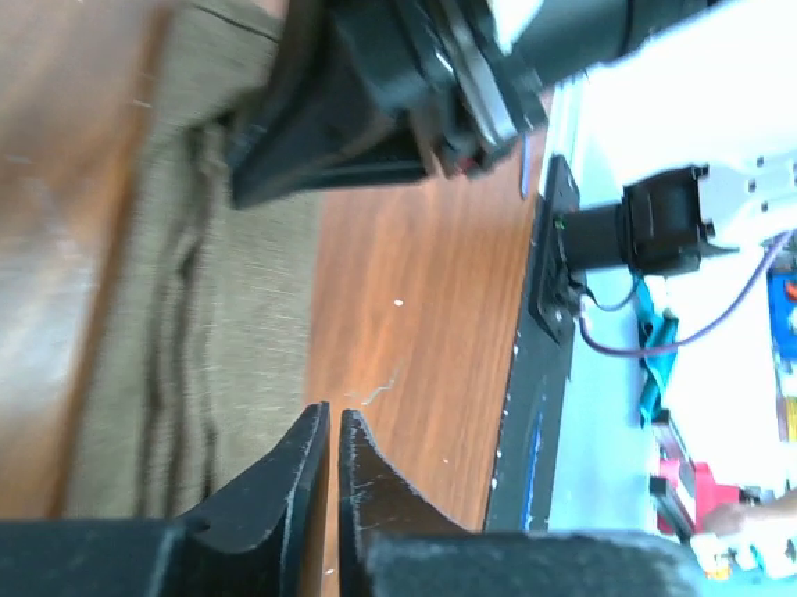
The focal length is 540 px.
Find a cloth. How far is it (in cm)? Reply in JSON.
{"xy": [196, 390], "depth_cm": 19.9}
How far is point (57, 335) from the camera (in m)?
0.17
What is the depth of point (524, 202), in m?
0.50
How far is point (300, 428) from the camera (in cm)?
12.1
